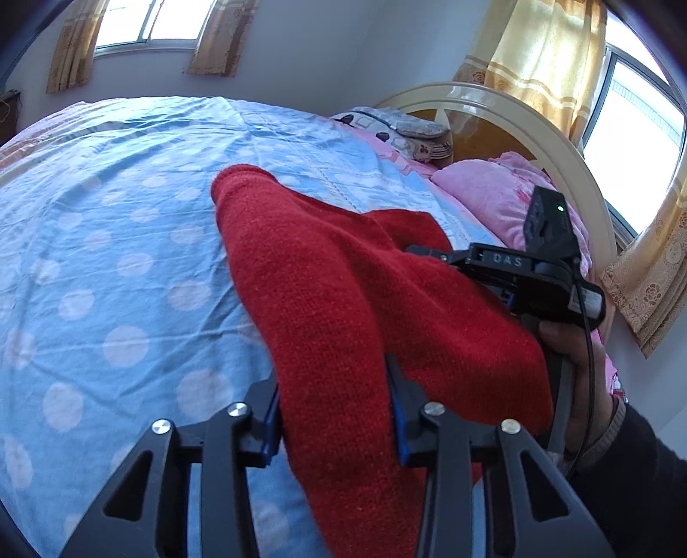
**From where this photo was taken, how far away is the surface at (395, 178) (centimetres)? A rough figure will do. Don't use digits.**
fifty-six centimetres

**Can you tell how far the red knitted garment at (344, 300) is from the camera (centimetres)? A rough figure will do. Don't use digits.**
ten centimetres

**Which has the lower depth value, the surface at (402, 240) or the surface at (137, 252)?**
the surface at (137, 252)

